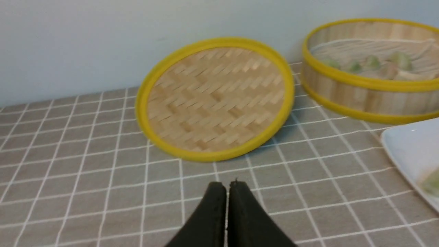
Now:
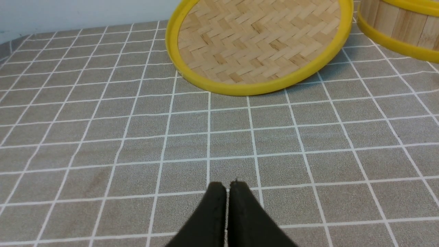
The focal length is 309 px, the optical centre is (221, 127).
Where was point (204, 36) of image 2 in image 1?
[171, 105]
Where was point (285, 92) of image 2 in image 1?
[246, 156]
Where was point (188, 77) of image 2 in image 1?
[159, 146]
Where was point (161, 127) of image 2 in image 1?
[139, 198]
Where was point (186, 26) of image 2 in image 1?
[155, 97]
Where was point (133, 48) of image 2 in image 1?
[105, 118]
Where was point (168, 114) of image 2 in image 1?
[144, 184]
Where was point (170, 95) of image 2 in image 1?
[145, 164]
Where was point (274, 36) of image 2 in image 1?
[232, 104]
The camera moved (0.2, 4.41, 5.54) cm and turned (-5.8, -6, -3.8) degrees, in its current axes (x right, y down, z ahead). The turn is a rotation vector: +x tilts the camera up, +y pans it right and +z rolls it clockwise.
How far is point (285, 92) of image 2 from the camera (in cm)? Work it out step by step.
In image 1: (246, 156)
Lens distortion: small
Without the rotation = (246, 156) rotated by (5.8, 6, 3.8) degrees = (278, 128)
Disparity in y = 128 - 92 = 36 px
Pixels from centre = 128 - 127 = 1 px
Depth = (focal length · move down - pixels from centre · move ahead) / disparity = (309 · 4.41 - 1 · 5.54) / 36 = (1362.69 - 5.54) / 36 = 1357.15 / 36 = 37.7 cm
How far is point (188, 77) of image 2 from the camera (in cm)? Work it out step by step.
In image 1: (159, 146)
Lens distortion: small
Without the rotation = (159, 146) rotated by (5.8, 6, 3.8) degrees = (192, 112)
Disparity in y = 112 - 77 = 35 px
Pixels from centre = 112 - 127 = -15 px
Depth = (focal length · move down - pixels from centre · move ahead) / disparity = (309 · 4.41 - (-15) · 5.54) / 35 = (1362.69 - (-83.1)) / 35 = 1445.79 / 35 = 41.3 cm
